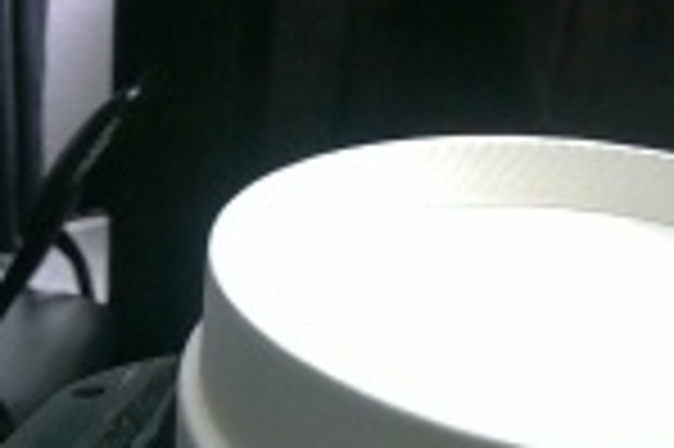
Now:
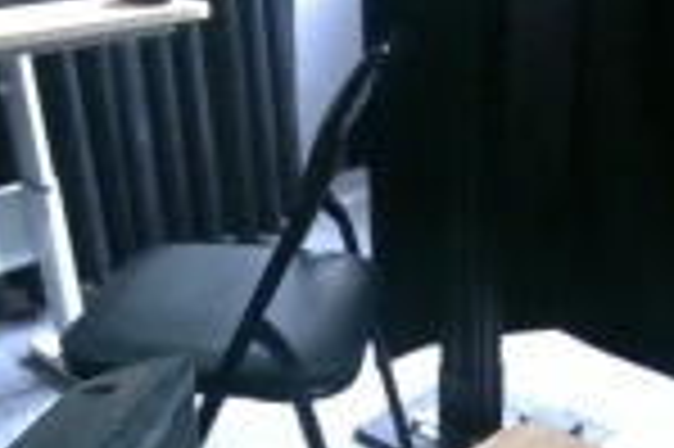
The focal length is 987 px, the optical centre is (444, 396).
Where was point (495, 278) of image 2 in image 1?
hidden
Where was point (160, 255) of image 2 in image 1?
out of view
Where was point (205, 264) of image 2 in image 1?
out of view
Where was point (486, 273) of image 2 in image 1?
hidden
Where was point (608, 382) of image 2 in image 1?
hidden
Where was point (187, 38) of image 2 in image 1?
out of view
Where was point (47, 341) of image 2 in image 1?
out of view
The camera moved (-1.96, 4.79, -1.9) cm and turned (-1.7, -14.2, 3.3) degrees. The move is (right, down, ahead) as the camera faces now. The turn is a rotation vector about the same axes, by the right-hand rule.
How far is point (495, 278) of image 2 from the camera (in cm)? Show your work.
In image 1: hidden, so can't triangulate
Depth by eye ≈ 161.8 cm
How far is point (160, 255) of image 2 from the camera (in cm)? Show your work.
In image 1: out of view, so can't triangulate
Depth by eye ≈ 138.5 cm
